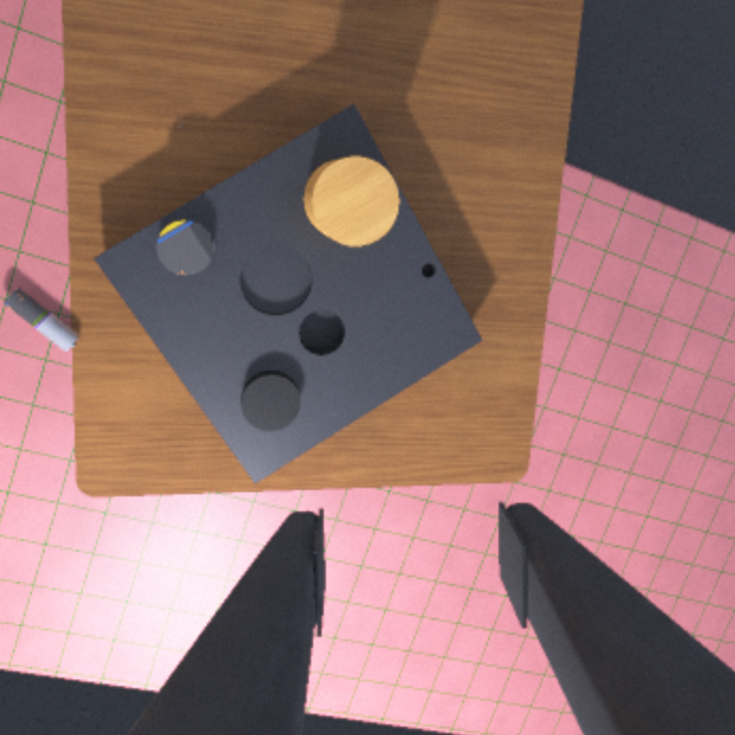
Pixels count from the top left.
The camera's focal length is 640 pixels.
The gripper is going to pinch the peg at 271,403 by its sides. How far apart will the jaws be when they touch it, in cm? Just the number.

4.0

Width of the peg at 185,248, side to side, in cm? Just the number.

3.4

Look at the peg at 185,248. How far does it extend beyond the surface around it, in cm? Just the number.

1.3

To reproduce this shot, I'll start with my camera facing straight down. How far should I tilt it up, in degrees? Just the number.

20

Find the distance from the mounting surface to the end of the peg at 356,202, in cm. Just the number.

5.0

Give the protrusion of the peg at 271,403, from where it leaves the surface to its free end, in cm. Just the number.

1.2

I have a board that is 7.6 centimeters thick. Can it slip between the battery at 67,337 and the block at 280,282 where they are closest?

no

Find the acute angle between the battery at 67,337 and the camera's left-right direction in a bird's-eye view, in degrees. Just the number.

45

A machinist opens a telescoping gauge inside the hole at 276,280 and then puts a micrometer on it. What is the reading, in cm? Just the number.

4.8

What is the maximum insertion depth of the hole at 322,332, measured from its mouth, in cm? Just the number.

2.0

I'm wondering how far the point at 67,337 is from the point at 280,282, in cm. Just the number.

14.7

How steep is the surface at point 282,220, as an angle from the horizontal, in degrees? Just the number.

0

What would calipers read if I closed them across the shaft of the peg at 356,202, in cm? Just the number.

5.2

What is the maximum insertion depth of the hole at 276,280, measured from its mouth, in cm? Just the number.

0.7

